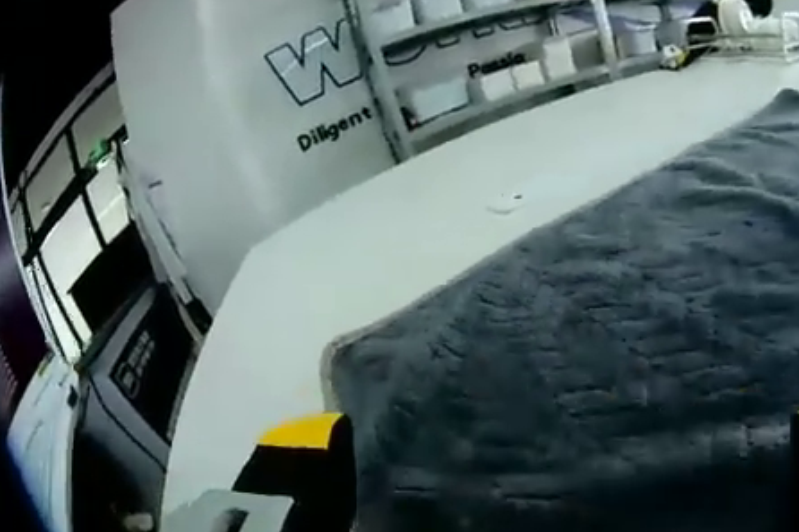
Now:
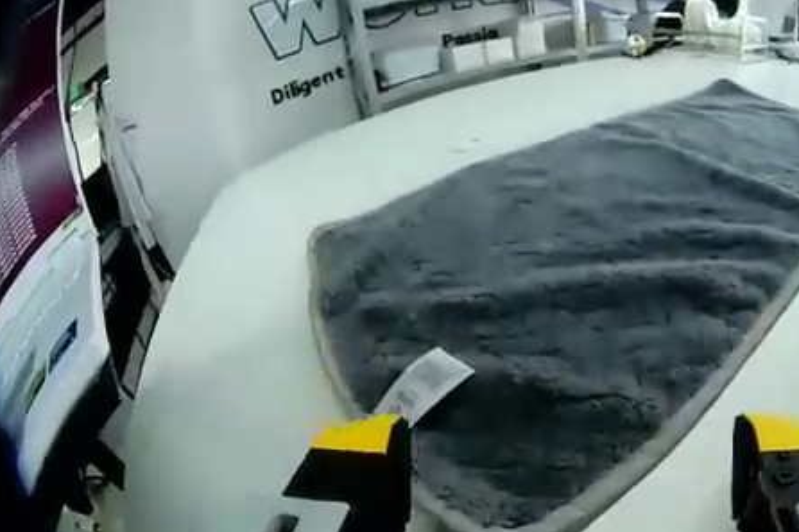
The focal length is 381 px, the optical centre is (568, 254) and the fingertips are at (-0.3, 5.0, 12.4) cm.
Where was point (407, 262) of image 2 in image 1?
[450, 417]
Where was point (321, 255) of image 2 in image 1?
[339, 387]
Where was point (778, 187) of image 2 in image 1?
out of view
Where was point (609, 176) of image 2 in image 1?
[703, 251]
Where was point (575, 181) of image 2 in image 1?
[660, 264]
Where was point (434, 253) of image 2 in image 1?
[484, 405]
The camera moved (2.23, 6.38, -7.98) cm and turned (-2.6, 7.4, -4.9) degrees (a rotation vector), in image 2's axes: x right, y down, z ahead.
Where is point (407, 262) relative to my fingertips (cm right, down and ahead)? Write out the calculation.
Match in image 1: (450, 417)
Lens distortion: too large to triangulate
Estimated depth ≈ 24.7 cm
Right of the camera ≈ -11.1 cm
Down from the camera ≈ 0.6 cm
Offset = (right, down, depth) − fingertips = (-11.1, 0.6, 24.7) − (-0.3, 5.0, 12.4) = (-10.8, -4.4, 12.3) cm
Would closing now pinch that exact spot? no
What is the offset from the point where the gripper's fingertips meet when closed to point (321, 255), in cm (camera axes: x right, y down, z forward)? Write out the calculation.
Match in image 1: (339, 387)
Lens distortion: too large to triangulate
Estimated depth ≈ 27.1 cm
Right of the camera ≈ -20.7 cm
Down from the camera ≈ 0.1 cm
Offset = (right, down, depth) − fingertips = (-20.7, 0.1, 27.1) − (-0.3, 5.0, 12.4) = (-20.4, -4.9, 14.7) cm
Would closing now pinch that exact spot? no
